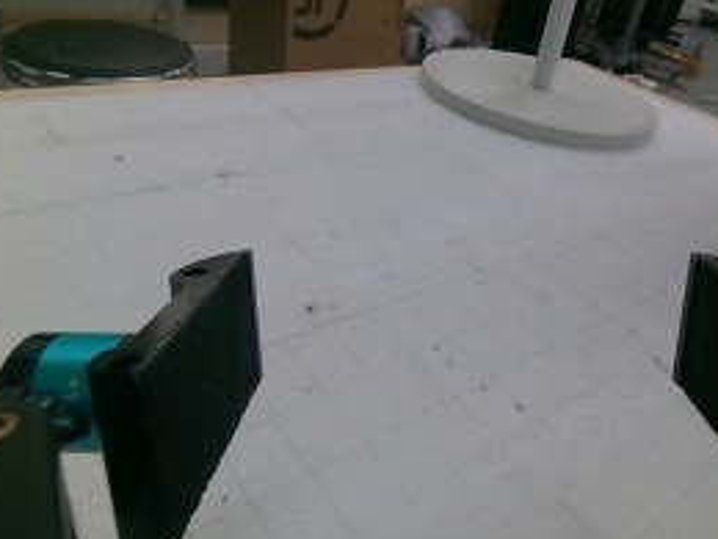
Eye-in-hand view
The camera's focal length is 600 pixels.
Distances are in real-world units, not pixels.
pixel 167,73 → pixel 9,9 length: 934 mm
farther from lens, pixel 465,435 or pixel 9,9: pixel 9,9
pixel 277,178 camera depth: 344 mm
